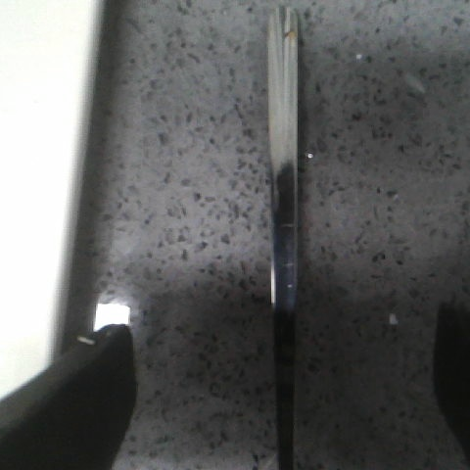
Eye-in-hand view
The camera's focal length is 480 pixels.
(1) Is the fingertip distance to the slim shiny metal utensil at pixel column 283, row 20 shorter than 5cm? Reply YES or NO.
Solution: NO
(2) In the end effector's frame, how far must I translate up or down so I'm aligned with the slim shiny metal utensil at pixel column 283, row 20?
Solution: 7.7cm up
